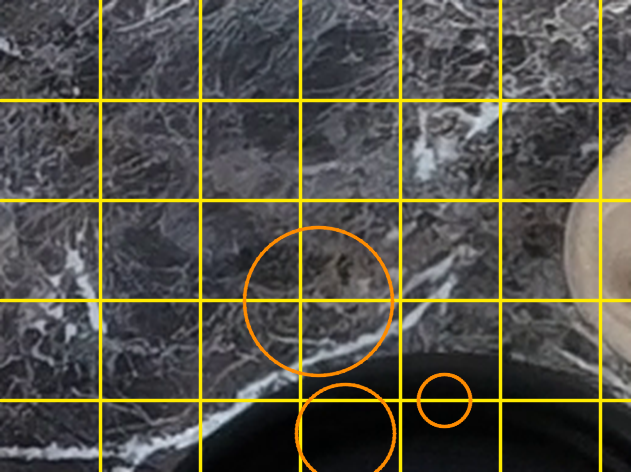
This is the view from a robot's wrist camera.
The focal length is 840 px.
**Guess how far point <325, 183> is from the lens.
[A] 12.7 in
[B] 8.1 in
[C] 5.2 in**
[A]

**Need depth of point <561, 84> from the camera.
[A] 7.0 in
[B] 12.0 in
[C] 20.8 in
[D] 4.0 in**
[B]

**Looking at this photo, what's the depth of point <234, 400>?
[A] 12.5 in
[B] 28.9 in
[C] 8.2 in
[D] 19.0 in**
[A]

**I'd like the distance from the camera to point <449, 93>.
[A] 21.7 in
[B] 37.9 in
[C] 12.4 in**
[C]

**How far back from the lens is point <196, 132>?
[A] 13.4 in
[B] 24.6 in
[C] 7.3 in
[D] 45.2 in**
[A]

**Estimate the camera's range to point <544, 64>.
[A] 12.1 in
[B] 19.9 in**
[A]

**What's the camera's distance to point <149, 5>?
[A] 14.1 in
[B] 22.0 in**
[A]

